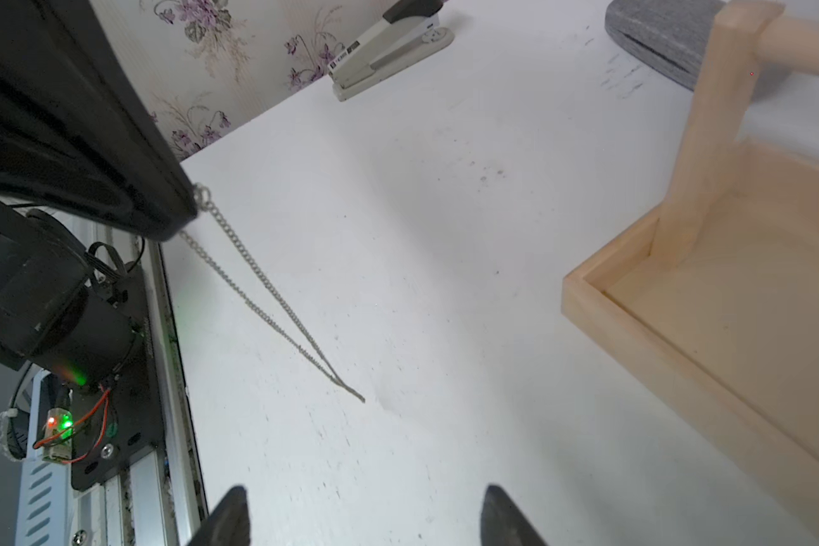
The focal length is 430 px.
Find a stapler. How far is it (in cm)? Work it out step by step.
Location: (404, 37)
Edge pixels: (329, 72), (436, 14)
Apparent size = √((436 - 329)² + (72 - 14)²) = 122 px
Real size ≈ 13.7 cm
Depth = focal length · real size / apparent size = 430 · 13.7 / 122 = 48.3 cm
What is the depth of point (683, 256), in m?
0.261
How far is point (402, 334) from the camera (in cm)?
30.3
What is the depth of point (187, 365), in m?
0.349
